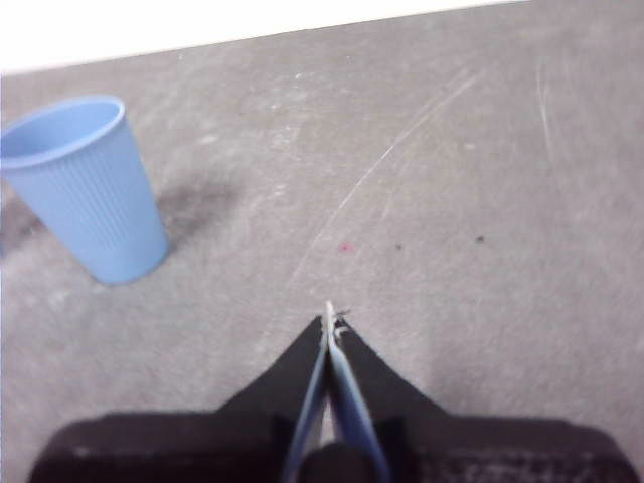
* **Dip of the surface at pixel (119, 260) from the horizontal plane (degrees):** 88
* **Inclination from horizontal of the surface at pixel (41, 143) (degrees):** 87
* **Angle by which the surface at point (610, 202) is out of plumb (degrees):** 90
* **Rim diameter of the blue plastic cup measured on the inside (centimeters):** 7.7
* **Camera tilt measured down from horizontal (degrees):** 40
